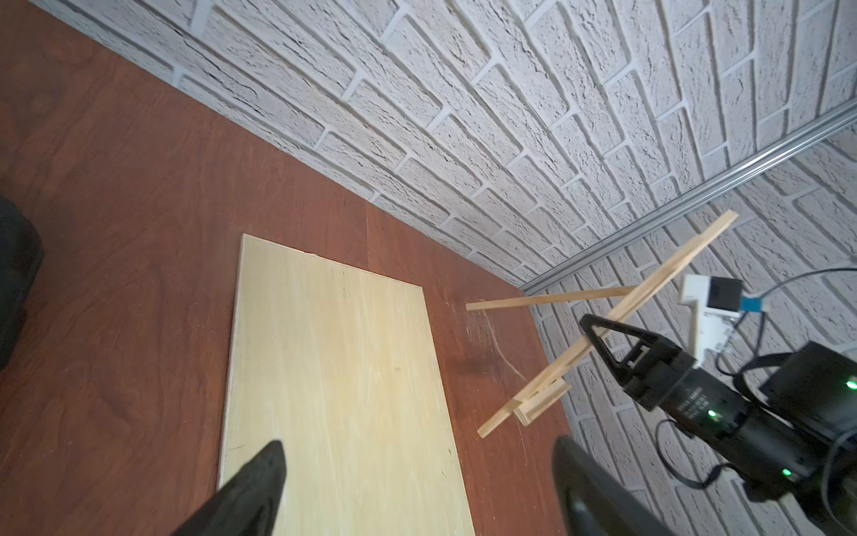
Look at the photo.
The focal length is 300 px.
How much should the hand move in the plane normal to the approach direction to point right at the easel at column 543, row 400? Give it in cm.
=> 17.5 cm to the right, 25.7 cm down
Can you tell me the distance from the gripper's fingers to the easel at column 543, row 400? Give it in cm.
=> about 39.7 cm
